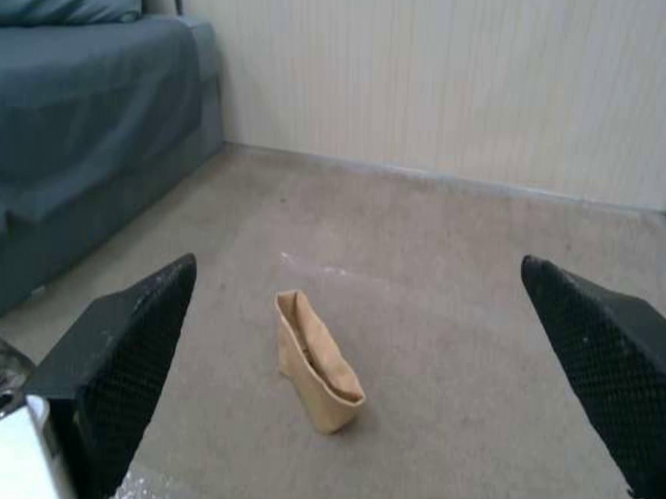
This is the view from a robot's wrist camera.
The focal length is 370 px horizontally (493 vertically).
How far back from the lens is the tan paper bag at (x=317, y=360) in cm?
53.1 cm
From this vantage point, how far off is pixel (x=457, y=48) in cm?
95.1 cm
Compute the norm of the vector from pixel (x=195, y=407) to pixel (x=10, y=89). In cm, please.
50.2 cm
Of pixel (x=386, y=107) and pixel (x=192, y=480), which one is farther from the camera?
Pixel (x=386, y=107)
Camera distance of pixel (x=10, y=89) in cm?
60.4 cm
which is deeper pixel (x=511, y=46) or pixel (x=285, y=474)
Pixel (x=511, y=46)
